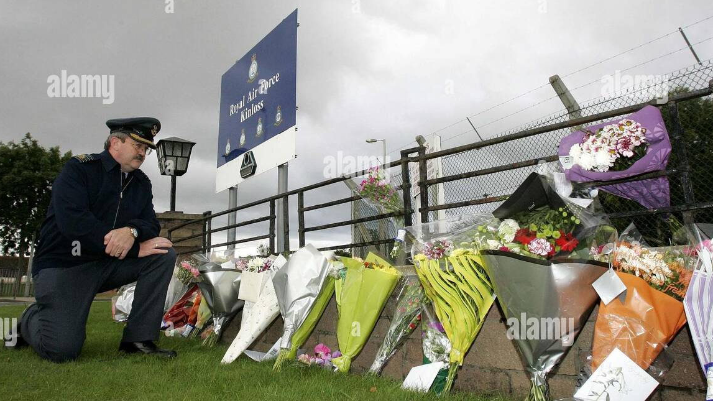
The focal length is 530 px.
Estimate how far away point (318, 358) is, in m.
3.405
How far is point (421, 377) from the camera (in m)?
2.656
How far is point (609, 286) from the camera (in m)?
2.146
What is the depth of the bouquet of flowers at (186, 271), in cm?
585.9
